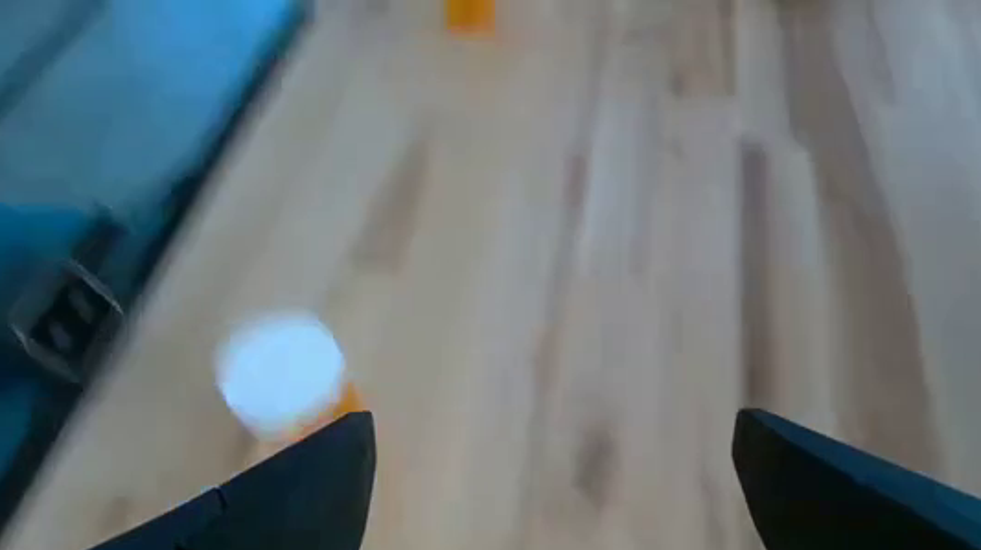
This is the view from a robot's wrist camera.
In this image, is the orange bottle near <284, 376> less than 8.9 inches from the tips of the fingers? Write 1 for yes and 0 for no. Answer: 1
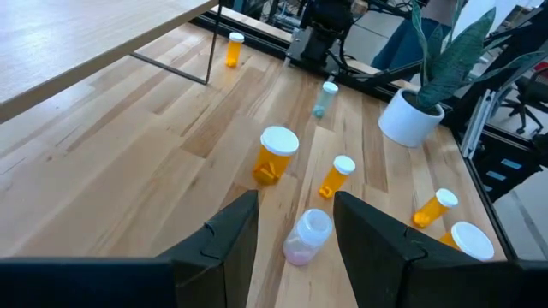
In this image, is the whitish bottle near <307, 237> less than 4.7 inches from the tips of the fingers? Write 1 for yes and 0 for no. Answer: 0
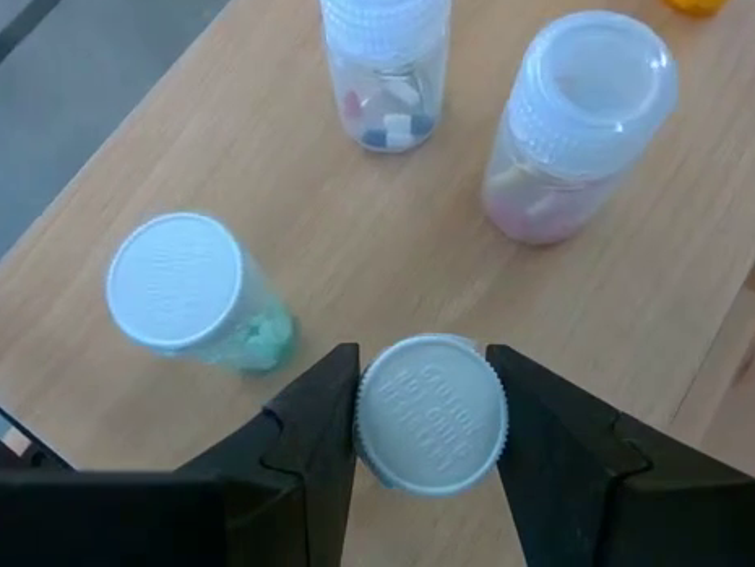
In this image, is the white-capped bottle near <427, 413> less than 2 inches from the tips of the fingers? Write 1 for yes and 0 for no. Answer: 1
